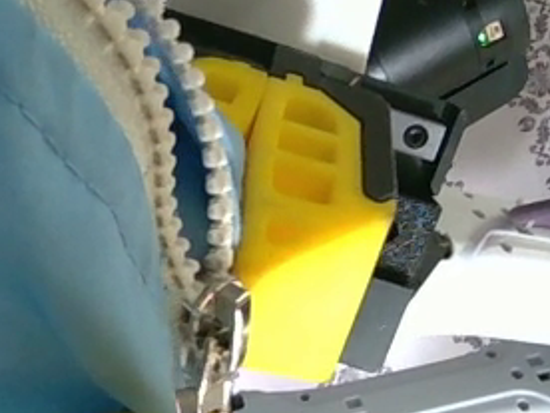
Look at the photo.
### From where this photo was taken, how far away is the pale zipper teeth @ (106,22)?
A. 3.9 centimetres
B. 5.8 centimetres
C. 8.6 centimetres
C.

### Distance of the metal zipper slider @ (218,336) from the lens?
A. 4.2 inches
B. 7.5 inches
A.

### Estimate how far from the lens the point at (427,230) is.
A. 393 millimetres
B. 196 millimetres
B.

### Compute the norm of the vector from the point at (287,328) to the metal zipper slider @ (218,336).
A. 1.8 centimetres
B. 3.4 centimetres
A.

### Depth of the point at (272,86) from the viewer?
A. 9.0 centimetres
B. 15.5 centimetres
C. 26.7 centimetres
B.

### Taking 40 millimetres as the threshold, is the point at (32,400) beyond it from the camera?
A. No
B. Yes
B.

